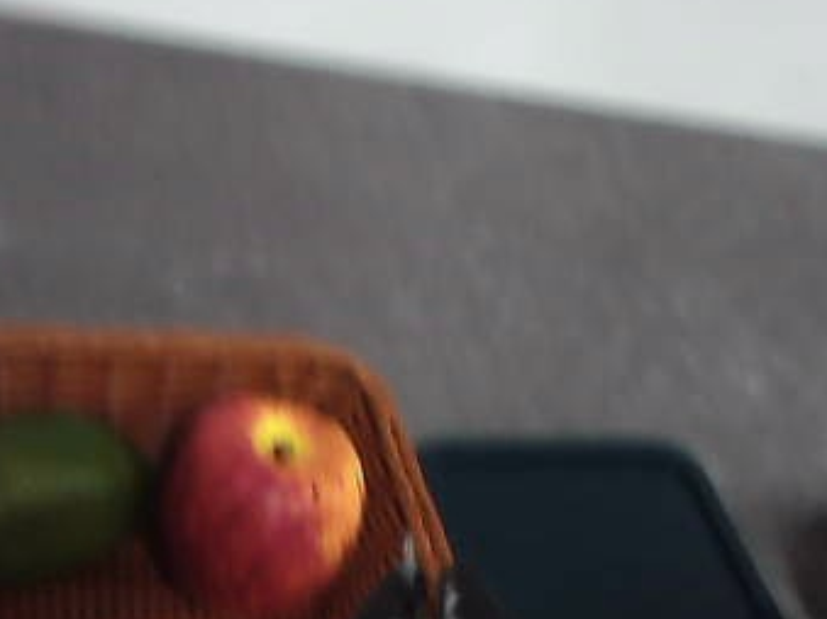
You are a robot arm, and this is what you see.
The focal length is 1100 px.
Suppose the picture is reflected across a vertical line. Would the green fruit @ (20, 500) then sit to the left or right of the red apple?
Right

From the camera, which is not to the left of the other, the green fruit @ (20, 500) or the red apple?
The red apple

